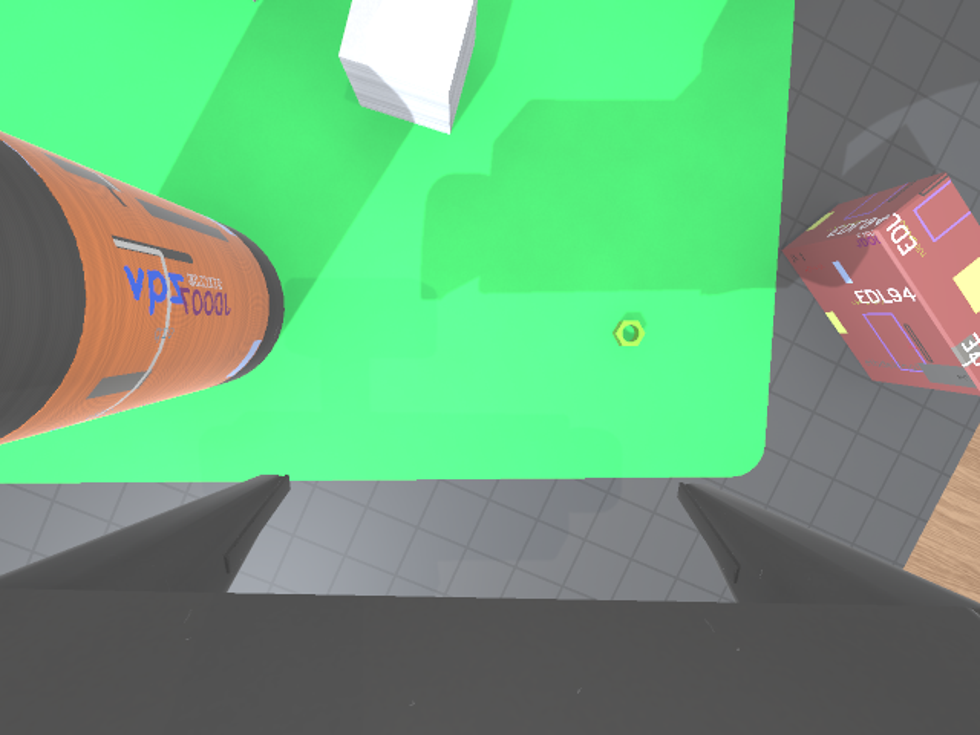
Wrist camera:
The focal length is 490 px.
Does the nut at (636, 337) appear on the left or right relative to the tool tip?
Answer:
right
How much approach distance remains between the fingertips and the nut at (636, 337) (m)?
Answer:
0.078m
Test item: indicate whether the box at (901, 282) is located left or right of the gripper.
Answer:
right
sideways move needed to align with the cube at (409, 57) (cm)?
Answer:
left 2.2cm
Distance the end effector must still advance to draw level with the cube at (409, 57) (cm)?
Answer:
6.3cm
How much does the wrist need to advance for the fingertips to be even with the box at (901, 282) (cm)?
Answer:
5.1cm
